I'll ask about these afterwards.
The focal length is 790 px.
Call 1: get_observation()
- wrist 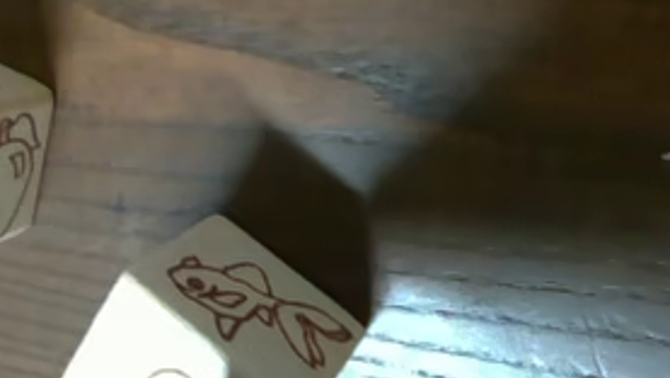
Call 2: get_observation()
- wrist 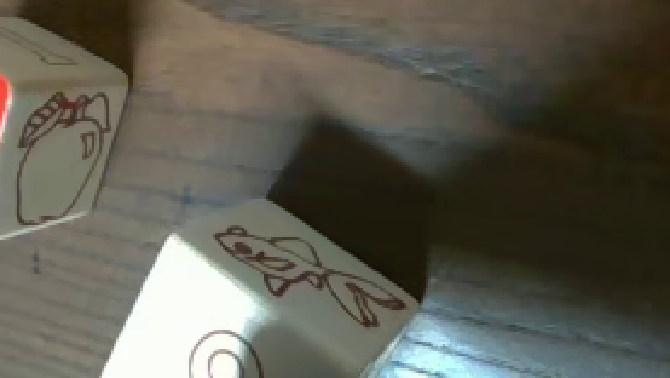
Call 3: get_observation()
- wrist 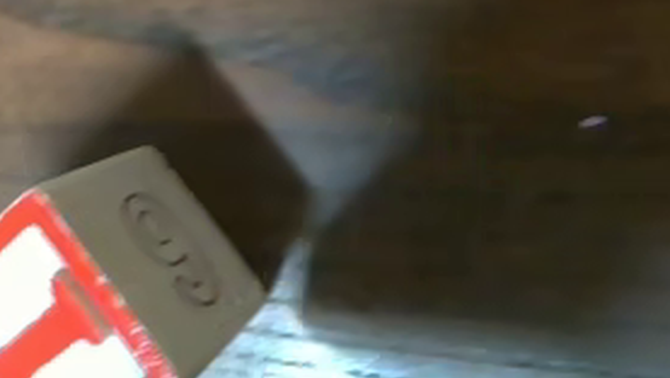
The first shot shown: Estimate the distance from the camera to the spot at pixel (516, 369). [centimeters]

It's 11.8cm away.

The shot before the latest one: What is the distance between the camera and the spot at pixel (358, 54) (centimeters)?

About 11.9cm.

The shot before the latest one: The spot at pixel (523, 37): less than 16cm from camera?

Yes.

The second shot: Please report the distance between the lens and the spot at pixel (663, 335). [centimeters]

I'd say 11.1cm.

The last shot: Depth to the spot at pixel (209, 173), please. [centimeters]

Around 11.4cm.

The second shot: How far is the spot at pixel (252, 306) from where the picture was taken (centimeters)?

About 9.9cm from the camera.

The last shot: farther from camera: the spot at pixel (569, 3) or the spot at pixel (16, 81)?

That would be the spot at pixel (16, 81).

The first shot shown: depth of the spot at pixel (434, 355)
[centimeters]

It's about 12.1cm away.

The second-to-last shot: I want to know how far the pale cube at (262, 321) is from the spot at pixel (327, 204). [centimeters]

~3.1cm

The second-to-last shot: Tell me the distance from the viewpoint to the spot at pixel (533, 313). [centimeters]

Its depth is about 11.6cm.

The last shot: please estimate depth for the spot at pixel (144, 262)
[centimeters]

9.4cm, roughly.

